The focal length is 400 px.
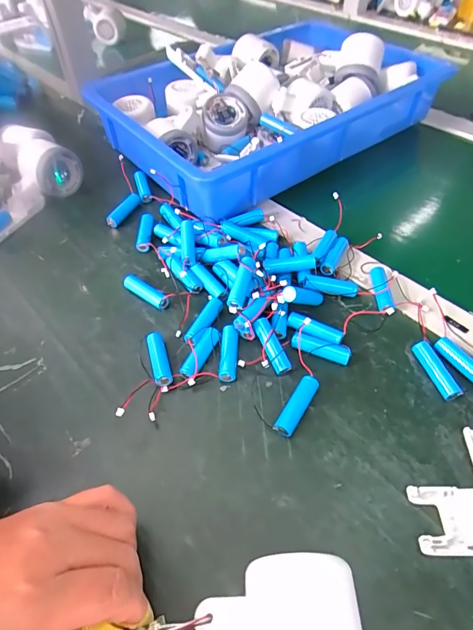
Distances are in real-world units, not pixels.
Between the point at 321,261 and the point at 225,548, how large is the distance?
26.3 cm

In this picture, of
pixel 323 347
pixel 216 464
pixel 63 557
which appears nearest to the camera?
pixel 63 557

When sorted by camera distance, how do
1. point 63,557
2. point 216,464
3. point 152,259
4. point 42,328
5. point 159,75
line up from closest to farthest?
point 63,557 < point 216,464 < point 42,328 < point 152,259 < point 159,75

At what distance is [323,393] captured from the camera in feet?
1.070

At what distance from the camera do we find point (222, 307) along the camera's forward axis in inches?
14.81

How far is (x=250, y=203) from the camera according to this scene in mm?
453

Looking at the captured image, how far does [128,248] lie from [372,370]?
283mm

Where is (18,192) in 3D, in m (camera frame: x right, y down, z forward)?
(-0.264, -0.149, 0.482)

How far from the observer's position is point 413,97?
51.8 cm

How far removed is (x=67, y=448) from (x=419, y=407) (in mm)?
275

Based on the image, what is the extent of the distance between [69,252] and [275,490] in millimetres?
323

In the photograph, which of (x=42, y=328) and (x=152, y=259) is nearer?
(x=42, y=328)

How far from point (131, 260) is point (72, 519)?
0.909 feet

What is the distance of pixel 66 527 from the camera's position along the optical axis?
0.201 metres

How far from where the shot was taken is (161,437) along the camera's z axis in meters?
0.305

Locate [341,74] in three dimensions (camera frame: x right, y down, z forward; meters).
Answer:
(0.145, -0.331, 0.548)

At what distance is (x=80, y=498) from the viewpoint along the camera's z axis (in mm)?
228

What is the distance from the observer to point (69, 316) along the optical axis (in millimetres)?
380

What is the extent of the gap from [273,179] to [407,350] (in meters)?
0.237

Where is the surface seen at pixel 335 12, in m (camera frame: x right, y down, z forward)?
(0.228, -0.694, 0.913)

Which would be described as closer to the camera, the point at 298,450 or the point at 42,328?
the point at 298,450

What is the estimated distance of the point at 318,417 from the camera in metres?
0.313

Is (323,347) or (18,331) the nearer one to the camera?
(323,347)
